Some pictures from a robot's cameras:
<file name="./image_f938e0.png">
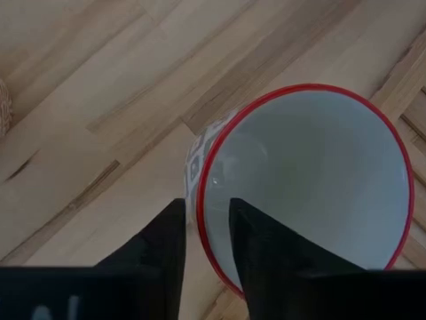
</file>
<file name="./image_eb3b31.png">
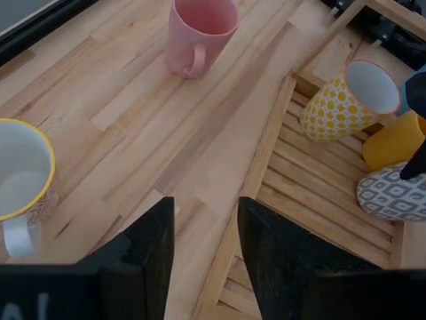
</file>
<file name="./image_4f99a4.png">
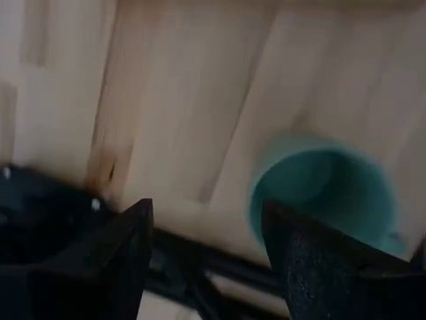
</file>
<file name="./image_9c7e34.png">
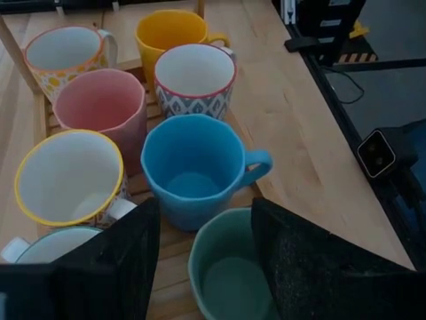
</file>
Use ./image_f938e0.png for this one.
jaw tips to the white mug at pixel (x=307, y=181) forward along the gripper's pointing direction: 3.7 centimetres
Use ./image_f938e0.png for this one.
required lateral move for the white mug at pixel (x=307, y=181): Right
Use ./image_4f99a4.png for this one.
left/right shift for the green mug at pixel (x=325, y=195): Right 12.4 centimetres
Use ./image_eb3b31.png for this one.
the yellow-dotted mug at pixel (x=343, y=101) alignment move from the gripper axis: Right 18.9 centimetres and up 0.5 centimetres
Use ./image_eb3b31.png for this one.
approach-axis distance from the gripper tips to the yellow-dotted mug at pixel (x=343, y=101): 26.8 centimetres
